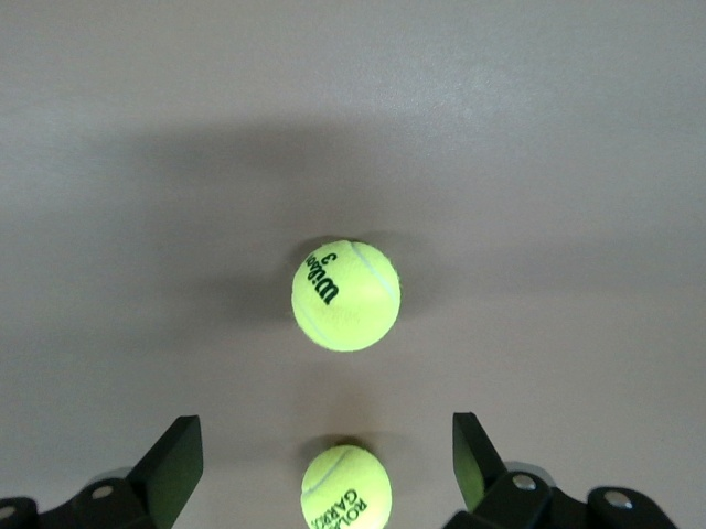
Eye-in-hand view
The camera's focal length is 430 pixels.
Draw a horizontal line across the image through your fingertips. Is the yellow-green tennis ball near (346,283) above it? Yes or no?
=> Yes.
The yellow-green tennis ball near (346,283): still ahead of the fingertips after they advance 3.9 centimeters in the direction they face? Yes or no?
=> Yes.
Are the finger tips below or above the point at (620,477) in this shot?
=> Above.
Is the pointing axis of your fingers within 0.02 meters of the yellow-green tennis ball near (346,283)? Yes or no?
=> No.
